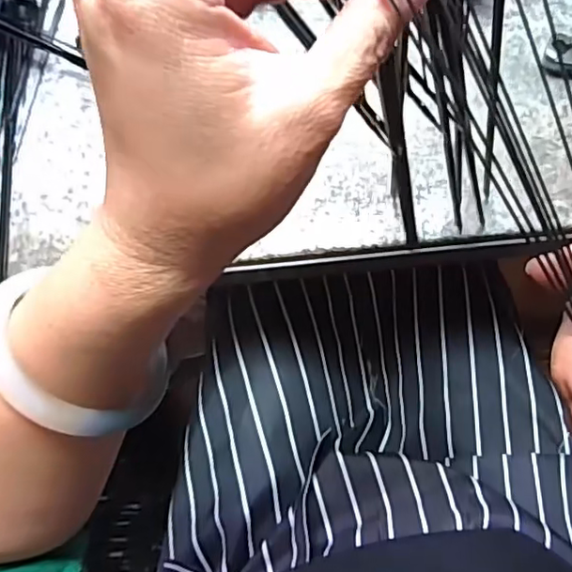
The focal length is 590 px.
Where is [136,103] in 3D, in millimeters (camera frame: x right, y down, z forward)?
(-36, -47, 157)

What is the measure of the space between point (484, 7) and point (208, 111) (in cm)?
34.6

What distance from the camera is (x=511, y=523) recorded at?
0.404m

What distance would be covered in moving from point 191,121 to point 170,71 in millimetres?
13

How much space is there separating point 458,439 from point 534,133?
255mm

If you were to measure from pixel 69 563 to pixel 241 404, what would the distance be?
0.232 meters

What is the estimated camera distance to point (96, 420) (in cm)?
22.9

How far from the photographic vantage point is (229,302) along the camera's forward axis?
563 millimetres

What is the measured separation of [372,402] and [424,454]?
79mm

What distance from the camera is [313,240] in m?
0.392

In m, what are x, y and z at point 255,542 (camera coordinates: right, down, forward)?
(-0.017, 0.193, 0.468)

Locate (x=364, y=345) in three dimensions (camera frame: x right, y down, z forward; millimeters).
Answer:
(82, 56, 568)

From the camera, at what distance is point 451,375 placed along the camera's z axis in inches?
19.34

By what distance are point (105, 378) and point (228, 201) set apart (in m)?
0.087

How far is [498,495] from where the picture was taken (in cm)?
43.0

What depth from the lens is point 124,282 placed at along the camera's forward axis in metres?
0.189

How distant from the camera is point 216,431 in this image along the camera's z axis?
51.4 cm

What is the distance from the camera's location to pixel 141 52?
5.81 inches
